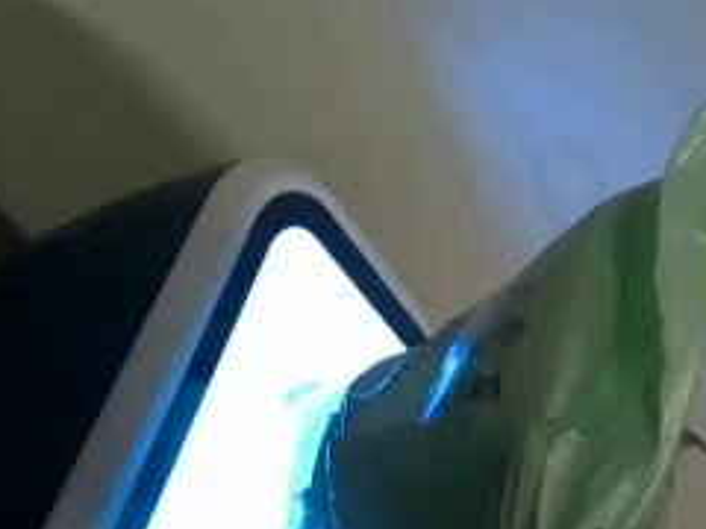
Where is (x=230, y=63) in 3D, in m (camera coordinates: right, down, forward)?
(-0.026, -0.045, 0.216)

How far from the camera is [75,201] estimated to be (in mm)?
245

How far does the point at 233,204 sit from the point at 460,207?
8.7 centimetres

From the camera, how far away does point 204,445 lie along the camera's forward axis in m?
0.153

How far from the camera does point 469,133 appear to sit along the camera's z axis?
223 millimetres

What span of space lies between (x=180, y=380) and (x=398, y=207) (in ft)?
0.341

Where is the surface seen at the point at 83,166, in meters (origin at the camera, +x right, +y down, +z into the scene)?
(-0.064, -0.024, 0.237)

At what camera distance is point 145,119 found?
0.228 metres

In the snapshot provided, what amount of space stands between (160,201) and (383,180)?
0.077 m

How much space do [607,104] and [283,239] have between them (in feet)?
0.286

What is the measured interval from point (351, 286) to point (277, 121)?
0.053 meters

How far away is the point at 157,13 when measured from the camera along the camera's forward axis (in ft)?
0.688

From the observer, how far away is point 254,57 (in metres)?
0.215

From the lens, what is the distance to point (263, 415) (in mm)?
166

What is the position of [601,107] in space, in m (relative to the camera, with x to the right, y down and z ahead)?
(0.057, -0.036, 0.215)

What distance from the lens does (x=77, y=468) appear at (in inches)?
5.29

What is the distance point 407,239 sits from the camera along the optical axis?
0.806 ft

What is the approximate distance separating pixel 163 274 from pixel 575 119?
0.357 feet
